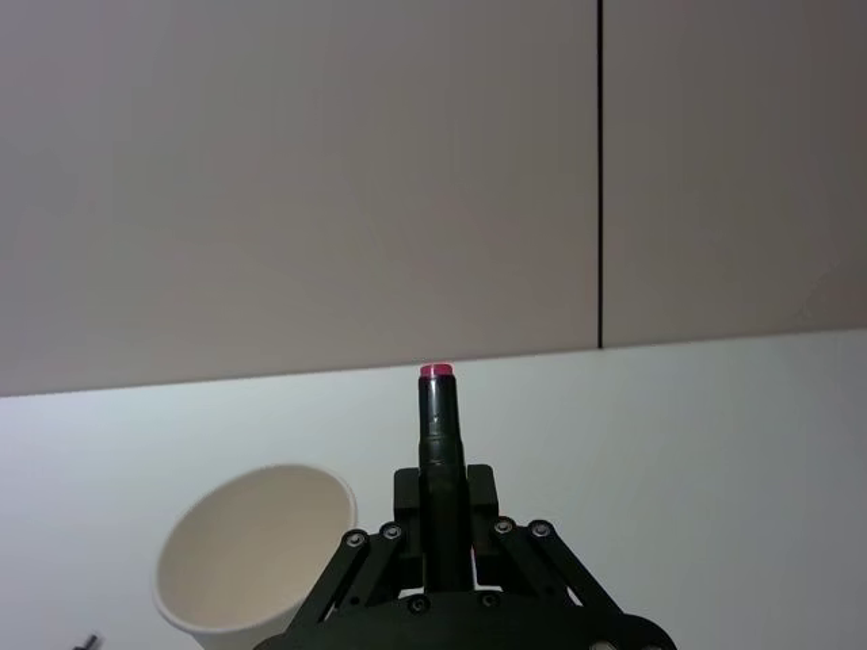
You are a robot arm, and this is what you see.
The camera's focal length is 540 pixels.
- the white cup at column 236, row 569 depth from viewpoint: 26.1 centimeters
